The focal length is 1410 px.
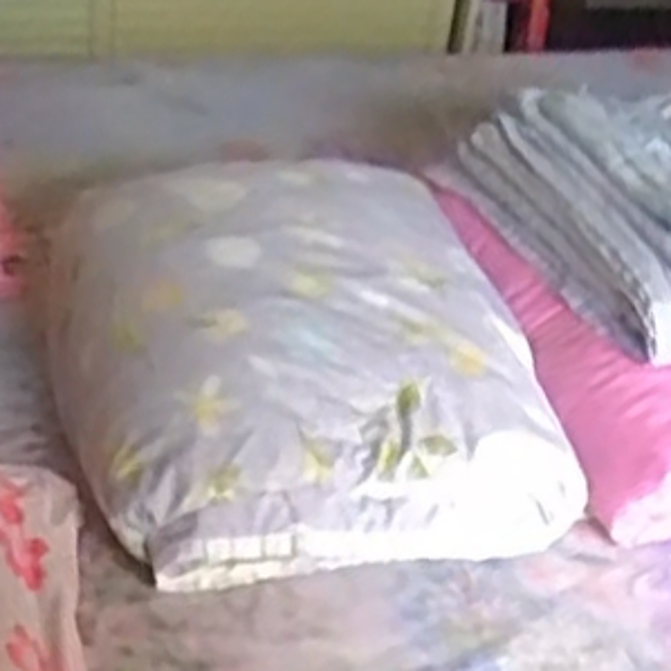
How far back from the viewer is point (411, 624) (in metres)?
1.537

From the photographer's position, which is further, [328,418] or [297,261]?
[297,261]

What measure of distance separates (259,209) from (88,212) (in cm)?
22.9

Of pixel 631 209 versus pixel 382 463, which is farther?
pixel 631 209

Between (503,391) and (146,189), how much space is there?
59.0cm

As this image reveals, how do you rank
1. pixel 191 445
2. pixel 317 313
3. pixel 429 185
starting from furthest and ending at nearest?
1. pixel 429 185
2. pixel 317 313
3. pixel 191 445

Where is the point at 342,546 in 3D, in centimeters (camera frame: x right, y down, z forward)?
(0.7, 23.4, 155.8)

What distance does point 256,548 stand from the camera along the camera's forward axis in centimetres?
151.8

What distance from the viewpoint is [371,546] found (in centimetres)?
158.4

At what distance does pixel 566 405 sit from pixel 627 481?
0.137m

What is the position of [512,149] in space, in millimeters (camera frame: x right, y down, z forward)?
(247, -259, 1984)

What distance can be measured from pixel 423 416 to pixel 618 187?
40.8 centimetres

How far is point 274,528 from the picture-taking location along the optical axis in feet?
4.951

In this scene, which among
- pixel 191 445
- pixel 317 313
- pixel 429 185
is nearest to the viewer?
pixel 191 445

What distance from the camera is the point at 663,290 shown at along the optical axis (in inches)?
64.59

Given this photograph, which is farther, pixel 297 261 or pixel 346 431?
pixel 297 261

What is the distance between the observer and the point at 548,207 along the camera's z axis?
1887 millimetres

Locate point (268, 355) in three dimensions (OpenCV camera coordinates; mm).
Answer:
(-76, 23, 1589)

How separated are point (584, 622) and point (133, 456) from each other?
0.540 meters

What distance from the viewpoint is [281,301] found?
5.486ft

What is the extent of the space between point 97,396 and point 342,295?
0.332 meters

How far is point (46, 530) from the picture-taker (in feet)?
5.070

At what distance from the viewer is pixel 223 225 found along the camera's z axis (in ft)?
5.913
